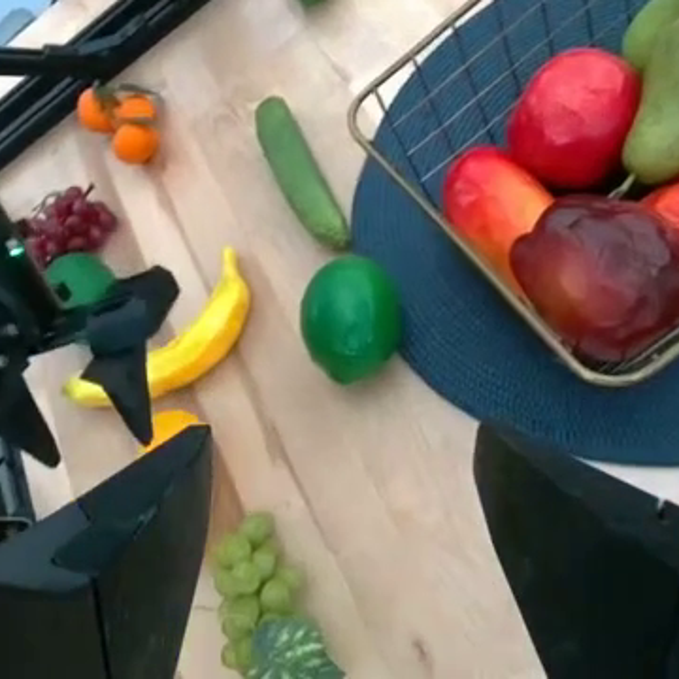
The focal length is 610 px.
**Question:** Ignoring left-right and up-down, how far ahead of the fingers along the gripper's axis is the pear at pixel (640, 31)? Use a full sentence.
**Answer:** Looking down the gripper's axis, the fingertips are behind the pear at pixel (640, 31) by 32.2 centimeters.

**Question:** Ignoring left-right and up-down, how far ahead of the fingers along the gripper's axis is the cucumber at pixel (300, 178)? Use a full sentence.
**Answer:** Looking down the gripper's axis, the fingertips are behind the cucumber at pixel (300, 178) by 39.4 centimeters.

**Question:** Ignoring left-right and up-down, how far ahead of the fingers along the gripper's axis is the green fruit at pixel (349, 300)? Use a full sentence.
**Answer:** Looking down the gripper's axis, the fingertips are behind the green fruit at pixel (349, 300) by 28.2 centimeters.

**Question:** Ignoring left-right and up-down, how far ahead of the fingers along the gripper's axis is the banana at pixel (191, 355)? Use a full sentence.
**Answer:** Looking down the gripper's axis, the fingertips are behind the banana at pixel (191, 355) by 33.9 centimeters.

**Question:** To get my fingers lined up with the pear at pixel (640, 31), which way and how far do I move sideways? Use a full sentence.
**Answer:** The off-center distance of the pear at pixel (640, 31) from the gripper centerline is 21.0 centimeters right.

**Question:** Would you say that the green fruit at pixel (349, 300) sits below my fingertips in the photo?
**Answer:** No.

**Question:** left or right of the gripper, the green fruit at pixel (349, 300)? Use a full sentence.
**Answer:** In this image, the green fruit at pixel (349, 300) sits on the gripper's right.

